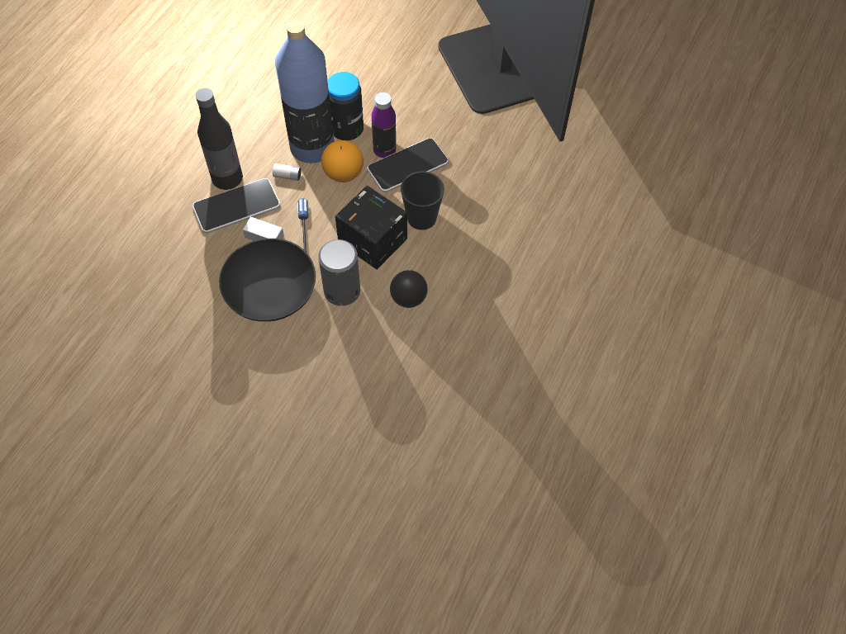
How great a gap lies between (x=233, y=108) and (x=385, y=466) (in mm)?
824

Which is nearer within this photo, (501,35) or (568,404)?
(568,404)

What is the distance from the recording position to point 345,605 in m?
1.423

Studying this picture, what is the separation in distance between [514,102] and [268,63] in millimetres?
519

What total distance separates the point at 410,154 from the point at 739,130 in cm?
66.6

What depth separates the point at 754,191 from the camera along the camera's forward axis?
5.939 ft

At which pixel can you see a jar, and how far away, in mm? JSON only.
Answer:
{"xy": [345, 106], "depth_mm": 1762}

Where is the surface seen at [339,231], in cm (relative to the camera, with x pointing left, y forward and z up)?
(15.2, 170.1, 15.5)

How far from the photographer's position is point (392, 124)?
1.760m

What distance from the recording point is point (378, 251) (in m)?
1.668

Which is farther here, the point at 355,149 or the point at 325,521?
the point at 355,149

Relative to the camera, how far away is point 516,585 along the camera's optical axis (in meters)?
1.441

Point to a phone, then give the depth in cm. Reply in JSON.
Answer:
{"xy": [407, 163], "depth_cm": 182.1}

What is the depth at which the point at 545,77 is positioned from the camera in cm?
169.2

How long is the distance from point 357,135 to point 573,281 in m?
0.519

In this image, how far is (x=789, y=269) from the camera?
172.5 cm

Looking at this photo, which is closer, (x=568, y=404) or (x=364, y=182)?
(x=568, y=404)

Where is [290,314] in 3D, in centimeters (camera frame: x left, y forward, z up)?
(22.9, 162.2, 0.4)

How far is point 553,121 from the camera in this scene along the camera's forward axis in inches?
67.94
